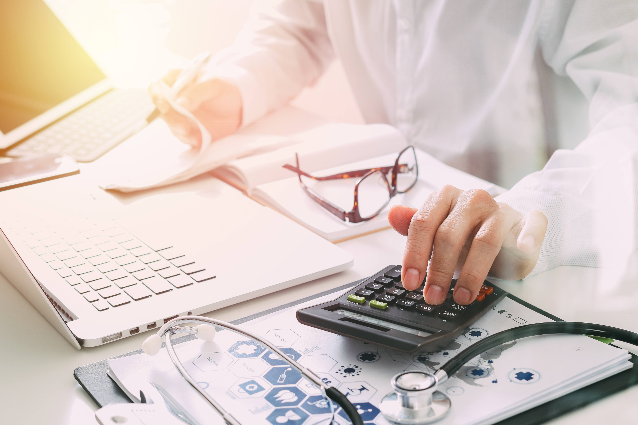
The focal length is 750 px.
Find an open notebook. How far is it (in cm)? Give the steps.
Position in the image: (276, 180)
Edges: (107, 158), (503, 190)
Size in pixels = sqrt((503 - 107)^2 + (190 - 158)^2) = 397 px
Physical size: about 44.1 cm
Depth = focal length * physical size / size in pixels = 750 * 44.1 / 397 = 83.3 cm
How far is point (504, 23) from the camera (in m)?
0.84
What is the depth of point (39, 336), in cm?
58.7
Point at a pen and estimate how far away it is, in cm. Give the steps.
Position in the image: (184, 78)
Edges: (147, 122), (208, 51)
Size in pixels = sqrt((208 - 147)^2 + (122 - 51)^2) = 94 px
Physical size: about 11.1 cm
Depth = focal length * physical size / size in pixels = 750 * 11.1 / 94 = 88.6 cm
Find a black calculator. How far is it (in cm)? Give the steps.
Position in the image: (398, 313)
Edges: (296, 313), (505, 294)
Size in pixels = sqrt((505 - 296)^2 + (313 - 294)^2) = 210 px
Physical size: about 15.3 cm
Depth = focal length * physical size / size in pixels = 750 * 15.3 / 210 = 54.6 cm
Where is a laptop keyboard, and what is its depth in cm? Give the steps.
Position in the image: (92, 127)
Edges: (7, 155), (152, 101)
Size in pixels = sqrt((152 - 7)^2 + (155 - 101)^2) = 155 px
Physical size: about 20.0 cm
Depth = focal length * physical size / size in pixels = 750 * 20.0 / 155 = 96.8 cm
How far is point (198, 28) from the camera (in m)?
0.93
